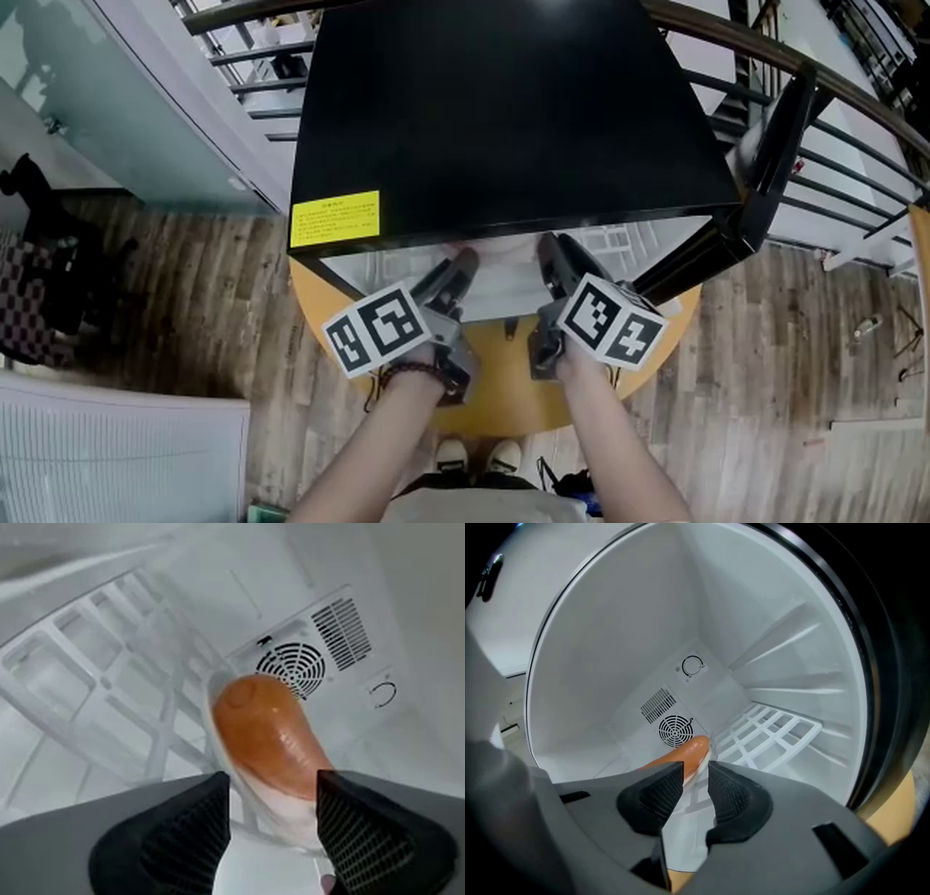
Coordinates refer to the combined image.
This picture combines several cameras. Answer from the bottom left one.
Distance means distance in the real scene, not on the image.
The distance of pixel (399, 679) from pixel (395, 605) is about 4.8 inches.
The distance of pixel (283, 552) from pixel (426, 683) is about 8.9 inches.
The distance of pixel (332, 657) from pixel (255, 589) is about 4.7 inches.
